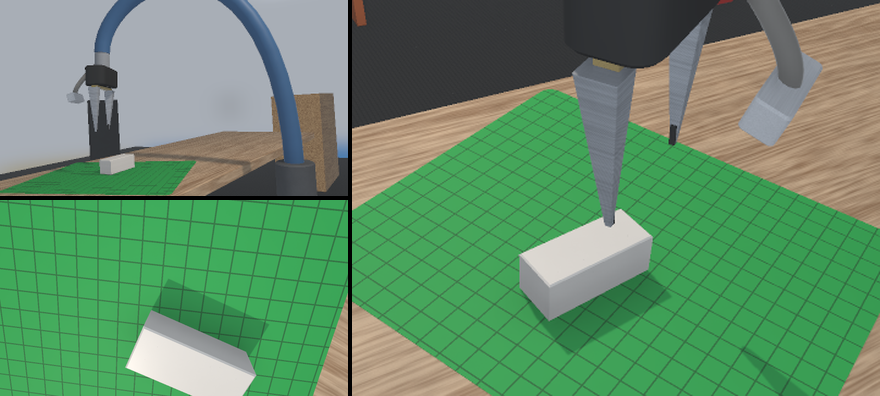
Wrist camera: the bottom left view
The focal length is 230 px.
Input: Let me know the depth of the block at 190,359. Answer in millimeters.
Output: Roughly 180 mm.
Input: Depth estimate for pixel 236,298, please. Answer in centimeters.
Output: Somewhere near 20.2 cm.
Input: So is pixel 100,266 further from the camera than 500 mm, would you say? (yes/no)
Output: no
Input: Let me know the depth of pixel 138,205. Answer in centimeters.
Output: The camera is 18.5 cm from pixel 138,205.
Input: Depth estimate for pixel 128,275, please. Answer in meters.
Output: Maybe 0.203 m.
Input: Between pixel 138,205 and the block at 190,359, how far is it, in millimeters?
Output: ~130 mm
